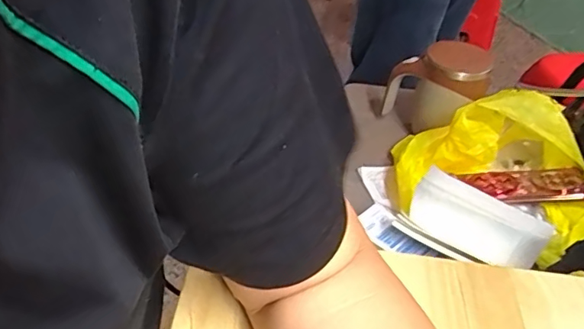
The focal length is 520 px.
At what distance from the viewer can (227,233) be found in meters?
0.23

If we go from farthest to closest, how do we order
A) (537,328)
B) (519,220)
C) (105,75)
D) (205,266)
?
(519,220)
(537,328)
(205,266)
(105,75)

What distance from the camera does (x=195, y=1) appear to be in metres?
0.17

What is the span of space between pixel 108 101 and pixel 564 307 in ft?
1.10

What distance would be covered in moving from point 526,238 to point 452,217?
72 millimetres

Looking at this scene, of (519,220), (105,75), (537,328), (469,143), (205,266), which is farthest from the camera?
(469,143)

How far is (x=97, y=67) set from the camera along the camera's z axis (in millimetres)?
149

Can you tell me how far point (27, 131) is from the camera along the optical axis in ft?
0.48

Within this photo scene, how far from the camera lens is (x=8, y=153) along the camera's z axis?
0.14 m

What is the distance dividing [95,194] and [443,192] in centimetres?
44.0

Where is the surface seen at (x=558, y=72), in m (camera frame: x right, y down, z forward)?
(0.520, -0.179, 1.045)

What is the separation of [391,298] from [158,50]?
0.570 ft

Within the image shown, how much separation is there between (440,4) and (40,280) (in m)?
0.91

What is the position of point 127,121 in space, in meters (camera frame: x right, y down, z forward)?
(-0.053, -0.014, 0.162)

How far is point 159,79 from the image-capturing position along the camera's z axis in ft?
0.55

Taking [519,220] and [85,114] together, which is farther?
[519,220]

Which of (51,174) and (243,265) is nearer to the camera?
(51,174)

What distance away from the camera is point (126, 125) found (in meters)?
0.16

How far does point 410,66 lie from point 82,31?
25.05 inches

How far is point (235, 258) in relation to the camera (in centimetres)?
25.3

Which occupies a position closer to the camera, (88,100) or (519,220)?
(88,100)

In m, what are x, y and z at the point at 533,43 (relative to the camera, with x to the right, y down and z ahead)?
(1.023, -0.515, 2.267)

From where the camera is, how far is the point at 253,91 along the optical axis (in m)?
0.20
